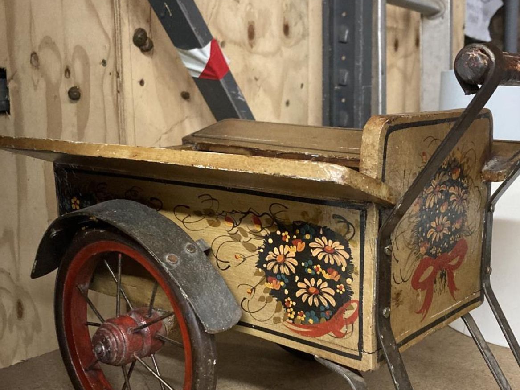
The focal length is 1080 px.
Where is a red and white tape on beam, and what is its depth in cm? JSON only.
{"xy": [206, 62], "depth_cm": 163.5}
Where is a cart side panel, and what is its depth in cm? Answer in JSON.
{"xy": [266, 256], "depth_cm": 130.0}
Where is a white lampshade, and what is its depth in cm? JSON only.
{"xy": [505, 108], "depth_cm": 200.0}
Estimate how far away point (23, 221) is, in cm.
163.6
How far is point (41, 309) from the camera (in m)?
1.682
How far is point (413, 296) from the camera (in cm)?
130.1
